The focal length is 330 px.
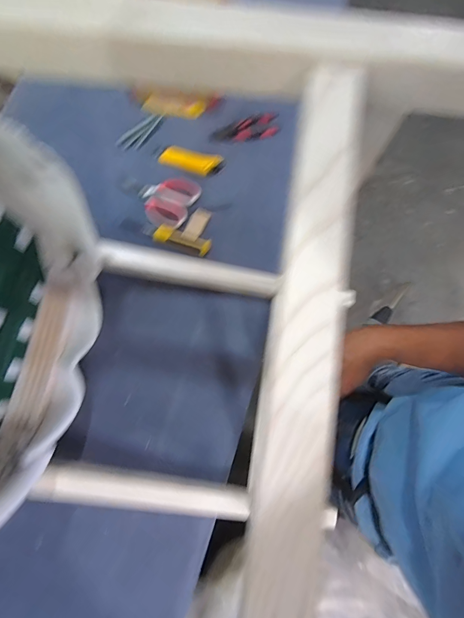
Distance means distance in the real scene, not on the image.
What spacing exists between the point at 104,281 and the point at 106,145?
0.348m

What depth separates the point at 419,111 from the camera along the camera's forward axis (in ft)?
0.718

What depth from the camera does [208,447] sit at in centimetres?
60.4

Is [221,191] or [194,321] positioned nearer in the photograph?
[194,321]

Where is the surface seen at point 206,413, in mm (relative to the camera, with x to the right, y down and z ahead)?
(-48, 200, 625)

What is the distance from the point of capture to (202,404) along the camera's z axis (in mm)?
629

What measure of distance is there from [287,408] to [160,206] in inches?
25.56

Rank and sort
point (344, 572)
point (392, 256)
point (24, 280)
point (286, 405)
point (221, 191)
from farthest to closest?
point (392, 256)
point (344, 572)
point (221, 191)
point (24, 280)
point (286, 405)

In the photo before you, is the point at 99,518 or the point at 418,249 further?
the point at 418,249

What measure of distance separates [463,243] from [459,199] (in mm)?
228

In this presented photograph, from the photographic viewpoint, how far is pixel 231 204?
0.730 metres

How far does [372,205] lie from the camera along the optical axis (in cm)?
145.1

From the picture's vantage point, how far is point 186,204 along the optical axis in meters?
0.714

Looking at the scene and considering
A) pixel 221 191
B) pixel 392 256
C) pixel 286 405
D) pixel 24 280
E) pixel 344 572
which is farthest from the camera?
pixel 392 256

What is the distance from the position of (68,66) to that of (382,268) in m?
1.422

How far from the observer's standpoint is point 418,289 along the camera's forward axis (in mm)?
1398

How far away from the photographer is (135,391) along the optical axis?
2.003 feet

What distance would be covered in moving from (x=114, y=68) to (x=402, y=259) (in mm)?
1466

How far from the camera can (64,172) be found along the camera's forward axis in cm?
45.6

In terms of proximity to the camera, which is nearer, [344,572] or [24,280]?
[24,280]

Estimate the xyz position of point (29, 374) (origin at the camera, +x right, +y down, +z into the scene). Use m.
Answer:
(-0.354, 0.114, 0.569)

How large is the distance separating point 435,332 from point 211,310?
393 millimetres

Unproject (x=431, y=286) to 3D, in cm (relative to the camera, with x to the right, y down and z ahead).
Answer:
(86.1, -9.5, 140.7)
